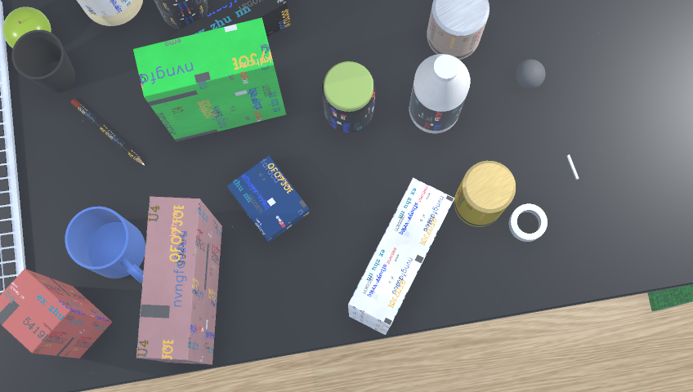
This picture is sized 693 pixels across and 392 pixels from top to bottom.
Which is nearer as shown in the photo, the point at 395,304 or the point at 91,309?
the point at 395,304

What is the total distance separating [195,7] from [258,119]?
0.171m

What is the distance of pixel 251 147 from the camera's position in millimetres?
1425

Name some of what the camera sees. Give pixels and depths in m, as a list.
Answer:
- jar [348, 96]: 1.314 m
- box [179, 282]: 1.185 m

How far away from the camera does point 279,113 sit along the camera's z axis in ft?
4.643

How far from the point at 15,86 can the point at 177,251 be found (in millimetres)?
424

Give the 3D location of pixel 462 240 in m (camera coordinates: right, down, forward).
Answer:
(0.156, 0.060, 1.399)

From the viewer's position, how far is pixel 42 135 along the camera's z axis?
56.30 inches

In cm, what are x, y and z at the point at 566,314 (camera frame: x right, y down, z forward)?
(43.7, 23.6, 207.1)

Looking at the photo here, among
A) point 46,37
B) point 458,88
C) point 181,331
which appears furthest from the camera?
point 46,37

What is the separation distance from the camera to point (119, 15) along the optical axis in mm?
1427

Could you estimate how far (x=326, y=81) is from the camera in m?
1.318

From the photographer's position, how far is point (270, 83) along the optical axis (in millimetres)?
1278

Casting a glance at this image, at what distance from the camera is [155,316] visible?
3.864ft

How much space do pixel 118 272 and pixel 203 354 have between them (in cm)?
16.5

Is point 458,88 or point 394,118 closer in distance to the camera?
point 458,88

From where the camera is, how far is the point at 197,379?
6.737 feet

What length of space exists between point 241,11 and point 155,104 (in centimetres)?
20.5
